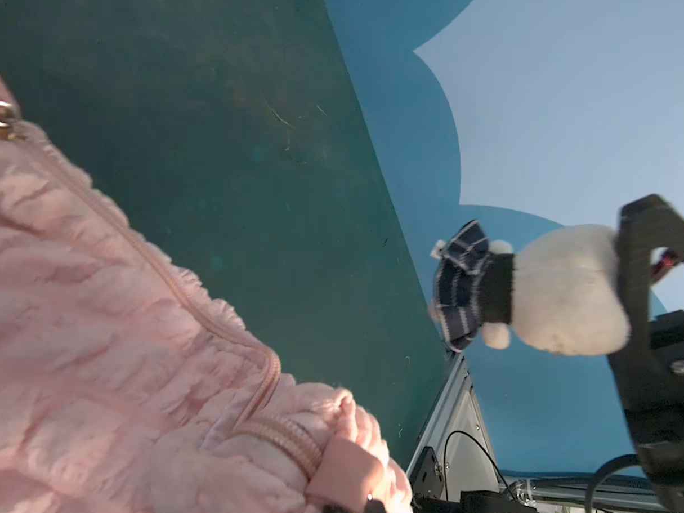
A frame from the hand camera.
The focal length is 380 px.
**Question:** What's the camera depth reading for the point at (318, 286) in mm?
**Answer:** 396mm

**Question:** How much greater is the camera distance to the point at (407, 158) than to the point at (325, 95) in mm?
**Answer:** 112mm

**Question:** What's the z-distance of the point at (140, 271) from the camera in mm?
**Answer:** 162mm

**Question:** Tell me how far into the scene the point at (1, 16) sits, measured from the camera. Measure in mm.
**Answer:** 230mm

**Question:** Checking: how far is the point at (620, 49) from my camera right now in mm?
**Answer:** 427mm

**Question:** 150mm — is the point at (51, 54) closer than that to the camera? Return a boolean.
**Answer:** false

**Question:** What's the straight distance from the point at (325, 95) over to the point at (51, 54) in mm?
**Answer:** 280mm

